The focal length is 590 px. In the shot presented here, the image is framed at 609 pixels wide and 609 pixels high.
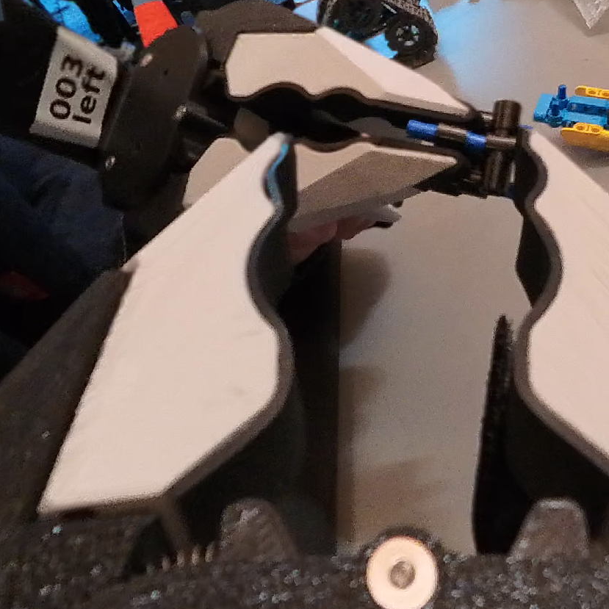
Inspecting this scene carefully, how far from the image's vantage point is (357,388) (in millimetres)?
292

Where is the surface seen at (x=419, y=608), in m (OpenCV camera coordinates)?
(0.011, 0.025, 0.055)

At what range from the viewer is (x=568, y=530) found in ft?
0.19

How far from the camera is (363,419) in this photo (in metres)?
0.28

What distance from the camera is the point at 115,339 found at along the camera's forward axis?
87mm

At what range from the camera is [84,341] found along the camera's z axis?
0.09 metres

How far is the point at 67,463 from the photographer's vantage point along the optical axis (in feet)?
0.24

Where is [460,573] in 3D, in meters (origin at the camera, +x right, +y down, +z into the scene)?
(0.014, 0.023, 0.055)

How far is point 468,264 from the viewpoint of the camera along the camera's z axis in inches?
11.99

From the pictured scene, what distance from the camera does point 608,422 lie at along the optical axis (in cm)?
6.7

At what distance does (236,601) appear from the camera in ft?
0.19
